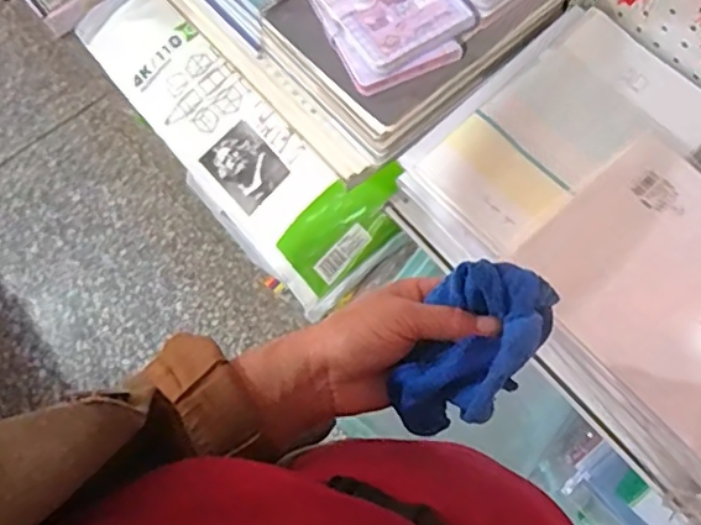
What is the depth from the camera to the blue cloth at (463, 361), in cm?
42.8
